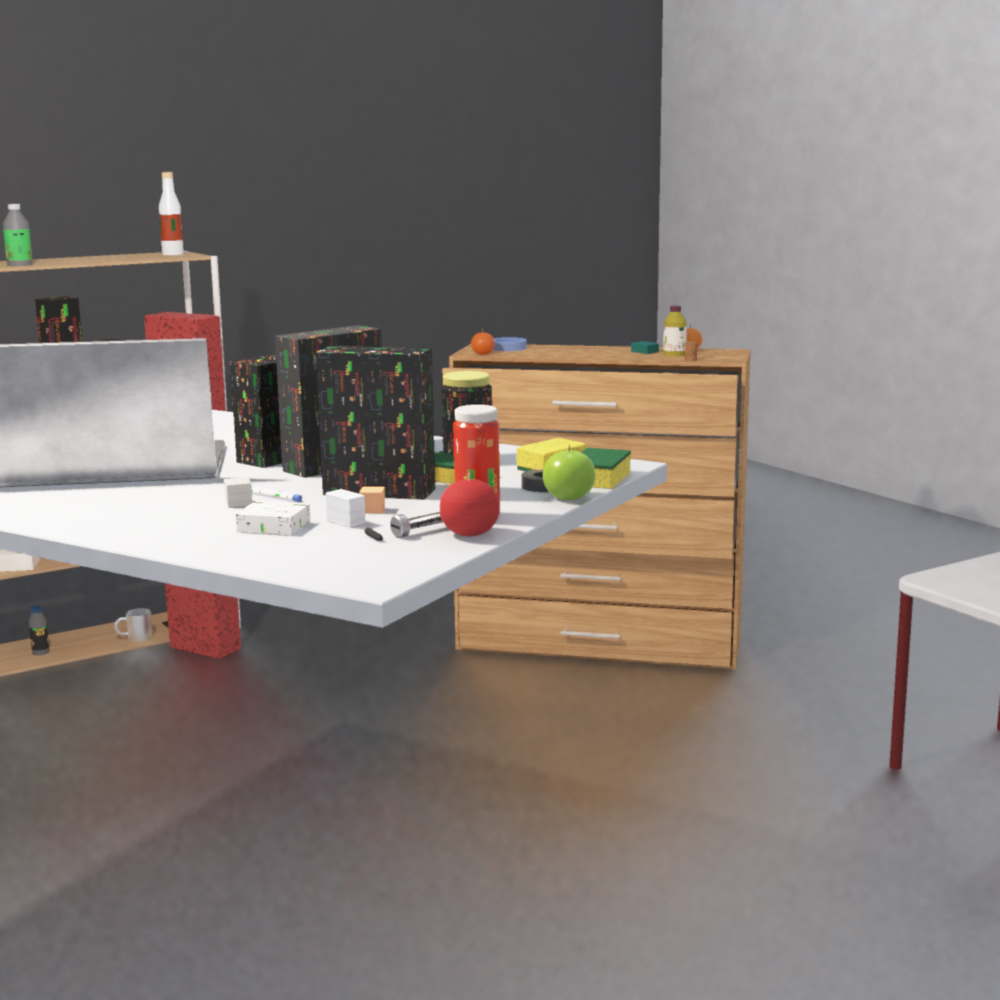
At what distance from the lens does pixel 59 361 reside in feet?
6.701

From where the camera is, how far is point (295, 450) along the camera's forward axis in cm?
214.4

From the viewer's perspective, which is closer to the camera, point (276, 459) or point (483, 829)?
point (276, 459)

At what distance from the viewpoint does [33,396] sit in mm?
2058

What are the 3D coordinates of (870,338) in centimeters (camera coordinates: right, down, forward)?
(149.2, -65.0, 554.2)

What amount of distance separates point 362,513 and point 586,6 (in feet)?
15.747

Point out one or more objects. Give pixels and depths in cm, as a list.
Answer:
- pencil (277, 494): 201.6 cm
- jar (477, 445): 185.0 cm

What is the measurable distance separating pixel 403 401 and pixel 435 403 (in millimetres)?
4155

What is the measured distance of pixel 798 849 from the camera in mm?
2851

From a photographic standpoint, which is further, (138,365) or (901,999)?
(901,999)

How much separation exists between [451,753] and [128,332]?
106.43 inches

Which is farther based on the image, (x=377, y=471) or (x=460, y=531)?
(x=377, y=471)

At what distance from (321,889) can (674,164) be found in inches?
177.73

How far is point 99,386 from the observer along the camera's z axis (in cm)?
206.5

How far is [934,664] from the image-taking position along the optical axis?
3831mm

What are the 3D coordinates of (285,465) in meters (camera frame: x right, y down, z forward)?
(-0.339, -0.054, 2.172)

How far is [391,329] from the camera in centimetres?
591.8

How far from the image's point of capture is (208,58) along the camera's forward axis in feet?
17.242
